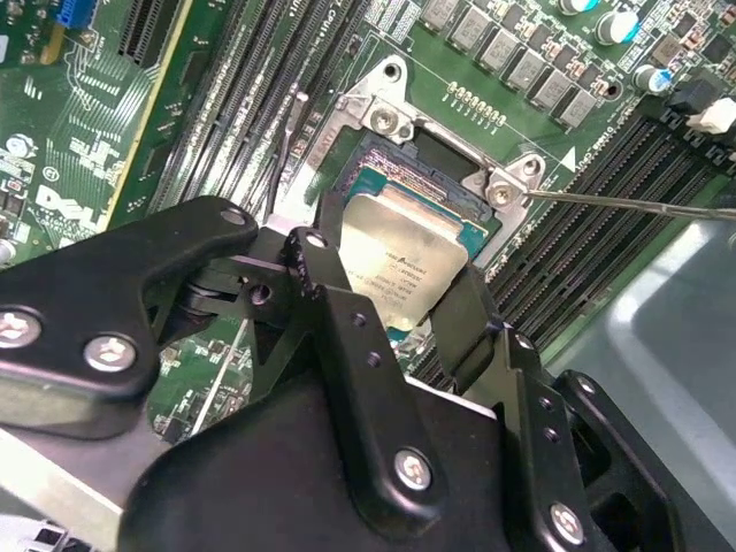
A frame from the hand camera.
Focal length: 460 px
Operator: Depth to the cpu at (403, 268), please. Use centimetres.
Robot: 14.6 cm.
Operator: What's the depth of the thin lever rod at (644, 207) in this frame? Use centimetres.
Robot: 11.1 cm.
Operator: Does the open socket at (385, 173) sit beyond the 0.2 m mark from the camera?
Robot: No.
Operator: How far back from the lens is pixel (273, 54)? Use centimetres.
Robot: 13.7 cm.
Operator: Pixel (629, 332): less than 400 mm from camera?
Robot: Yes.
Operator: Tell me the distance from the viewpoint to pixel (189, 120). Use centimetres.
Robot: 14.5 cm.
